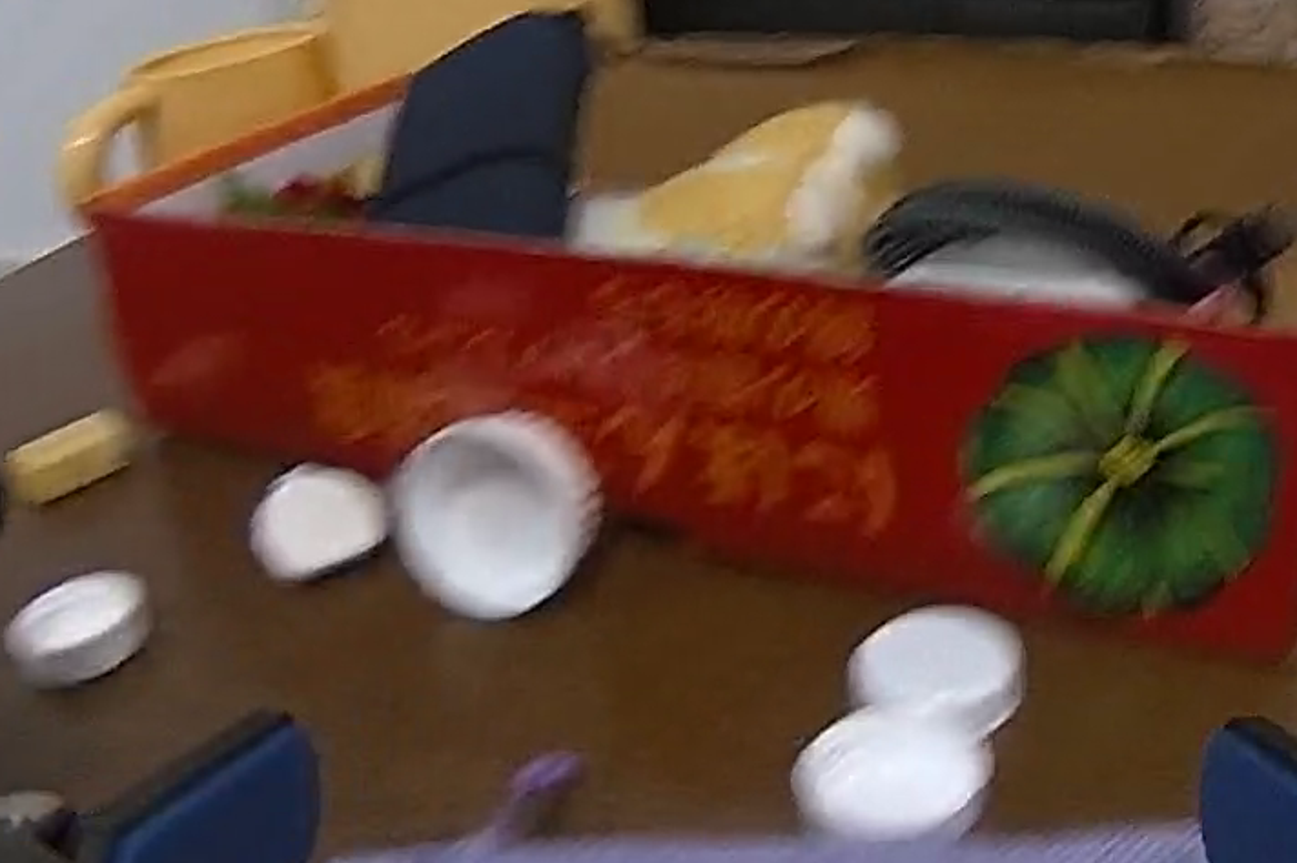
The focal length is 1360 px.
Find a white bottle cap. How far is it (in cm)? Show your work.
Position in the image: (492, 503)
Edges: (447, 426), (547, 602)
Apparent span = √((547 - 447)² + (602 - 426)²) = 202 px
Real span ≈ 4.2 cm
Depth = focal length × real span / apparent span = 1360 × 4.2 / 202 = 28.3 cm
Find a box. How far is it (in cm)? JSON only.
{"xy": [1130, 470], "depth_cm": 23.9}
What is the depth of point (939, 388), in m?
0.25
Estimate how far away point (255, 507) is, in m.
0.33
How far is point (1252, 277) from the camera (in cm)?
29.9
